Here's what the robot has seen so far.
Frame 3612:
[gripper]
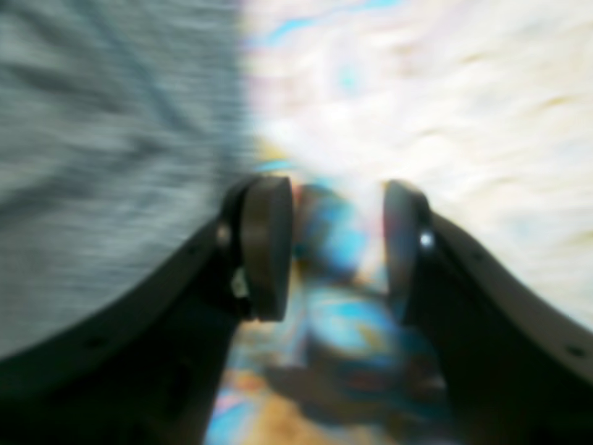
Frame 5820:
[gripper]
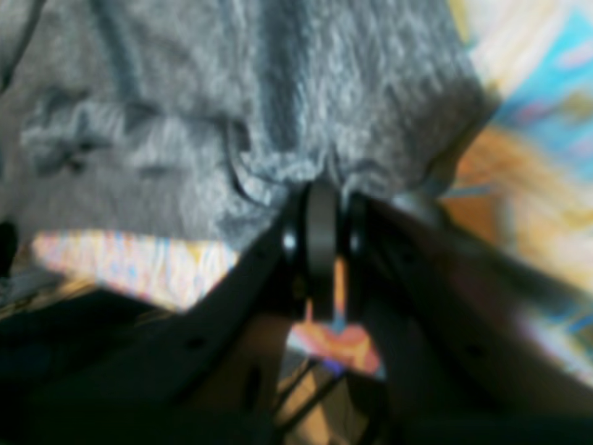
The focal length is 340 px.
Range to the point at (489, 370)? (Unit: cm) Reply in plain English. Around 4.9 cm.
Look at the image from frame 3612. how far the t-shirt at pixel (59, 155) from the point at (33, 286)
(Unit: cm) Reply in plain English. Estimated: 6.9 cm.
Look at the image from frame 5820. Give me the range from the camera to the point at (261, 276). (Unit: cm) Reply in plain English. Maybe 7.8 cm.
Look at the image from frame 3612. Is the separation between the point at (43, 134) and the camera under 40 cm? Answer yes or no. yes
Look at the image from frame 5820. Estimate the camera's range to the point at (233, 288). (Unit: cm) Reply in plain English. Roughly 7.5 cm.
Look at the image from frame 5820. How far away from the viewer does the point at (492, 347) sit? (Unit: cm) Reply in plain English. Its depth is about 5.4 cm.
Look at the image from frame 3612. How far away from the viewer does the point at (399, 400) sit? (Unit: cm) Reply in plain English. Somewhere near 13.4 cm.
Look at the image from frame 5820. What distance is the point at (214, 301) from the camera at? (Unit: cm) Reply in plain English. 7.2 cm.
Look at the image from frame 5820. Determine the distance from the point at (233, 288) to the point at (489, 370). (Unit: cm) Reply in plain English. ~5.1 cm
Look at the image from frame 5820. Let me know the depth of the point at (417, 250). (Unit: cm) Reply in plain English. Maybe 8.1 cm.
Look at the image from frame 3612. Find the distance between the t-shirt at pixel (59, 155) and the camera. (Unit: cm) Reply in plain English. 17.9 cm or so.
